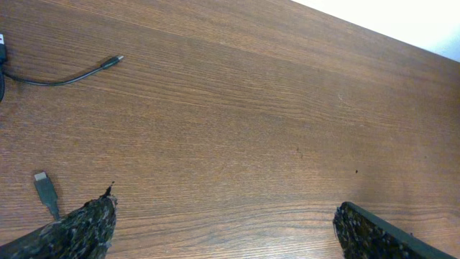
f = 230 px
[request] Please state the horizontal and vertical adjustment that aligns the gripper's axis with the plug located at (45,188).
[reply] To center the plug located at (45,188) on the tool axis, the gripper moves 0.175 m to the left and 0.075 m down.
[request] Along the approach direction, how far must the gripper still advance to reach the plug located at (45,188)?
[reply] Ignoring sideways offset, the plug located at (45,188) is ahead of the fingertips along the gripper's axis by 0.101 m.
